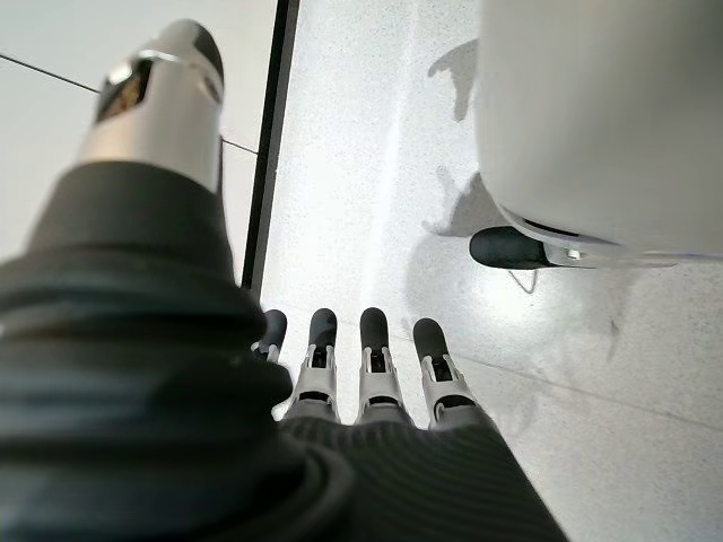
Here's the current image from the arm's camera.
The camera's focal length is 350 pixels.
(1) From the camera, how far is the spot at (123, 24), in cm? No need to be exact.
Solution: The camera is 45 cm from the spot at (123, 24).
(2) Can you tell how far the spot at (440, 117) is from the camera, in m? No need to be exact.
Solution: Roughly 0.65 m.
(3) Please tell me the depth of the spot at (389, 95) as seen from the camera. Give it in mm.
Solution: Its depth is about 687 mm.
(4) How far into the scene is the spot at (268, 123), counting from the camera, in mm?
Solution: The spot at (268, 123) sits about 710 mm away.
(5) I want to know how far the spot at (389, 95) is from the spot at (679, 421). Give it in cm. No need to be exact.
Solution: approx 69 cm
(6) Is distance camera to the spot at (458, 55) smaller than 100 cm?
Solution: yes
